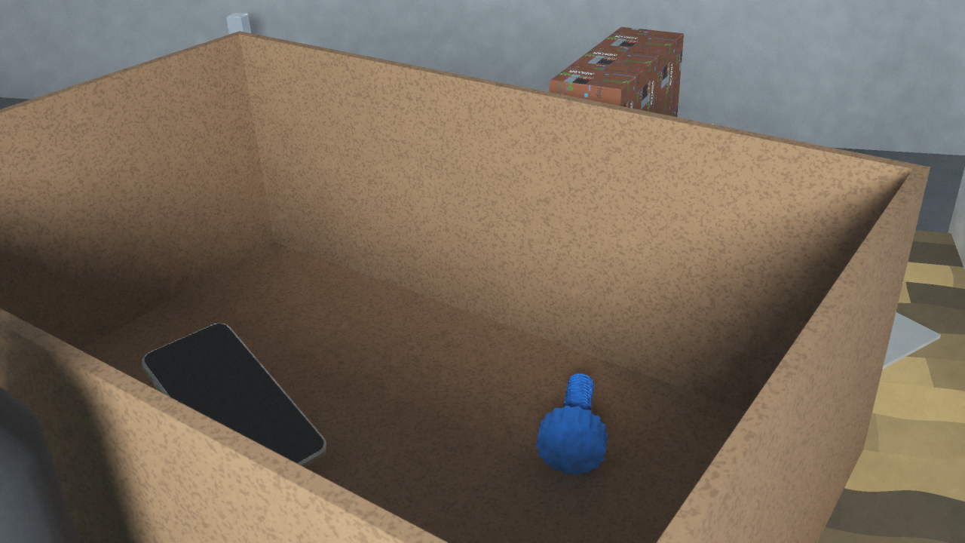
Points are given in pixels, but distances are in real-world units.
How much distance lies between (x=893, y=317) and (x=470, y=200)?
33.6 centimetres

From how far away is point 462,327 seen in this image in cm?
79.8

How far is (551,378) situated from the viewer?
2.401 ft

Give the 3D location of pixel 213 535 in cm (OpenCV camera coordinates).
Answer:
(-11.5, 11.3, 38.9)

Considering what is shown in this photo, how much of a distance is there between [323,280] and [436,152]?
0.645ft

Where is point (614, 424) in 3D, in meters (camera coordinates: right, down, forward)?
(0.099, 0.115, 0.680)

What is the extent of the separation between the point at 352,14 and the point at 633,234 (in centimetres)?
262.7

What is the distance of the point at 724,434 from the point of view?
668 millimetres

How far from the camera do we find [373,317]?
0.82 metres

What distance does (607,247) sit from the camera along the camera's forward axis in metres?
0.70

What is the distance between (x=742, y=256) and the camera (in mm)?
633

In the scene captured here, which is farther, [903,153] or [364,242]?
[903,153]

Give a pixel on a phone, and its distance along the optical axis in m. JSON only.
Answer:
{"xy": [234, 391], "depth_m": 0.652}

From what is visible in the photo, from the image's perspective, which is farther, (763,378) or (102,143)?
(102,143)

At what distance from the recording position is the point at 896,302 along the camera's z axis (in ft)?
1.91

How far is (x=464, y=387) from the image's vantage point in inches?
28.55

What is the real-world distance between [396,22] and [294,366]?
250.2 centimetres

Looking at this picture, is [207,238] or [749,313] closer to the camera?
[749,313]
